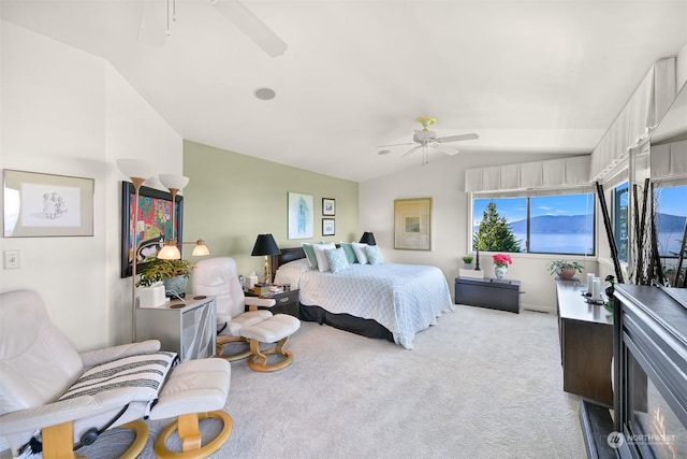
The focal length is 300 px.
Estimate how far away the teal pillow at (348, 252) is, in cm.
507.0
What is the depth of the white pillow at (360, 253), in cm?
498.0
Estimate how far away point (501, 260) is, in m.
4.88
